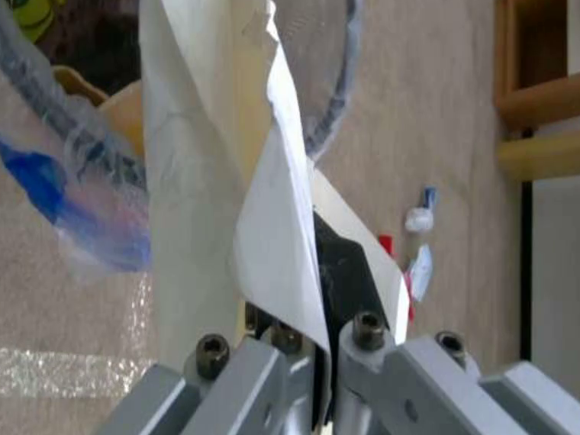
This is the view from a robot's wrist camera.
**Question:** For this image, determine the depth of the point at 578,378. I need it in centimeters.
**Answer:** 172.2 centimeters.

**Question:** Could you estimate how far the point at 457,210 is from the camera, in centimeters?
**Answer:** 138.6 centimeters.

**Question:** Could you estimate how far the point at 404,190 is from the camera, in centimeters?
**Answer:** 112.1 centimeters.

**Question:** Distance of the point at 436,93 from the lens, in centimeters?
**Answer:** 129.6 centimeters.

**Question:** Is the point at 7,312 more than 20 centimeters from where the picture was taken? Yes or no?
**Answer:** Yes.

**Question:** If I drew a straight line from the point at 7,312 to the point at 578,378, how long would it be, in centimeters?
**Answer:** 214.4 centimeters.

